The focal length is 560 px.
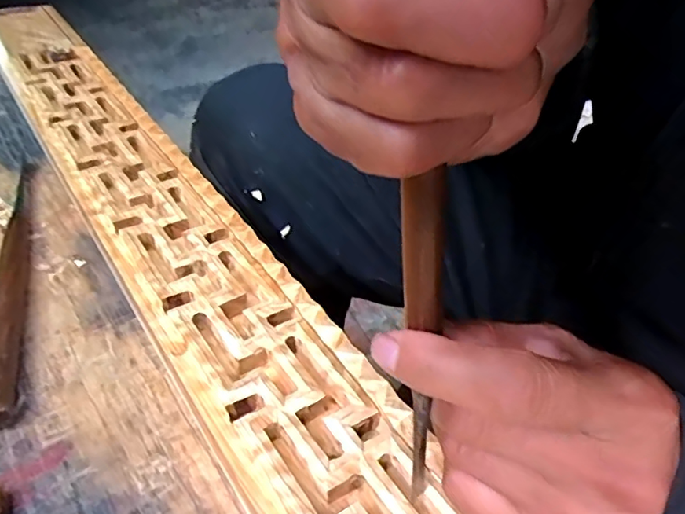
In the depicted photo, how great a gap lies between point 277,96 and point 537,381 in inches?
11.07

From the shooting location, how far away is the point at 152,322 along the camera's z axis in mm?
302

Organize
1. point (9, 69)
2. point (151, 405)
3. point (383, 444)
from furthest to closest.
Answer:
point (9, 69) > point (151, 405) > point (383, 444)

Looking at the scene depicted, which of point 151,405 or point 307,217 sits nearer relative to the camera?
point 151,405

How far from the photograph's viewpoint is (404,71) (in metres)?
0.127

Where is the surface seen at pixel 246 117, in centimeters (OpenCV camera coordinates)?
(-6.5, -9.4, 38.3)

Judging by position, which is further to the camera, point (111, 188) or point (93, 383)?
point (111, 188)

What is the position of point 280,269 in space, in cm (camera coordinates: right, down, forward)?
(-3.6, 0.7, 33.2)

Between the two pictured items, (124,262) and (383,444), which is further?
(124,262)

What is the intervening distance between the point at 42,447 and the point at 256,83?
26.0cm

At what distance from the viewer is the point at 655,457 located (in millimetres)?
171

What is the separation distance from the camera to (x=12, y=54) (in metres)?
0.554

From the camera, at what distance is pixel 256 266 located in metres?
0.332

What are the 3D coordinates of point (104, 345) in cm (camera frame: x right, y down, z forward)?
(-13.4, 5.0, 32.1)

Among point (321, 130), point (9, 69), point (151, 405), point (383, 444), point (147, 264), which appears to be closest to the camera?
point (321, 130)

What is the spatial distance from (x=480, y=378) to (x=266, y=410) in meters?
0.123

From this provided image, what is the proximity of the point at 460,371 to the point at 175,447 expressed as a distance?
0.551 feet

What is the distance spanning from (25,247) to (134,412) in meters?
0.158

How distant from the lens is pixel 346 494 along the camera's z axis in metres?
0.241

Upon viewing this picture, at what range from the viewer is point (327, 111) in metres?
0.157

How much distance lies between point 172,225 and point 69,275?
7.1cm

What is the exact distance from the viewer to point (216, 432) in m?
0.253

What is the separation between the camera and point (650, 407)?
172mm
